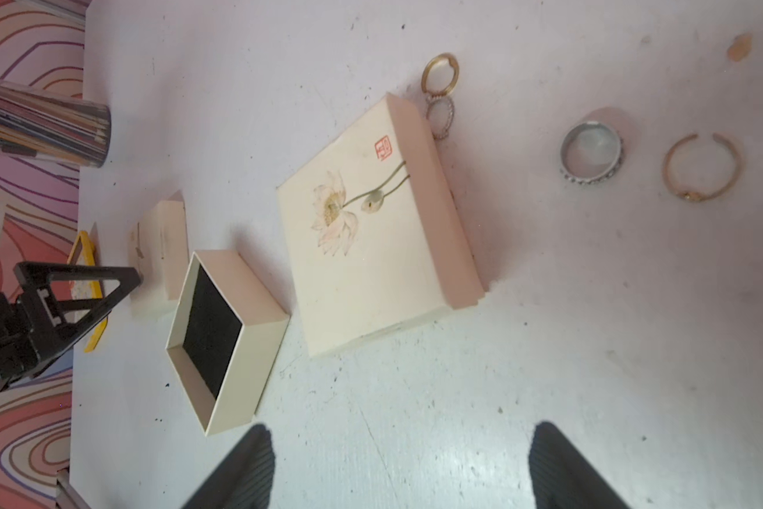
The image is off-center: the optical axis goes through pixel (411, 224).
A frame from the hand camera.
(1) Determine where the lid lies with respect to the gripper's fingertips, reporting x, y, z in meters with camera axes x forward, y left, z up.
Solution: [0.080, 0.013, 0.045]
